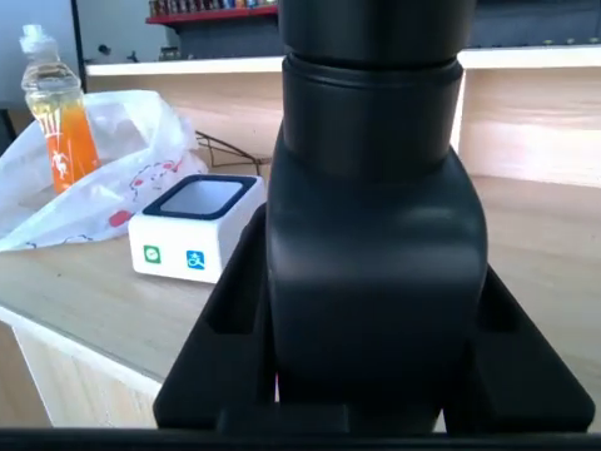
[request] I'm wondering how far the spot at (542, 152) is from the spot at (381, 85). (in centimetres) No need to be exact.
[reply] About 54cm
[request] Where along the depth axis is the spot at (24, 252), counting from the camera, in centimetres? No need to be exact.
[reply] About 45cm
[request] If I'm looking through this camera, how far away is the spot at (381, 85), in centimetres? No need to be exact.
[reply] About 6cm
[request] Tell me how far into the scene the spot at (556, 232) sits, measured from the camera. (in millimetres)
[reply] About 392mm
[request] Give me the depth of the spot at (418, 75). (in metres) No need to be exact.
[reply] About 0.06m
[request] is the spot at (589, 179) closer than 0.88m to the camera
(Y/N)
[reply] Y
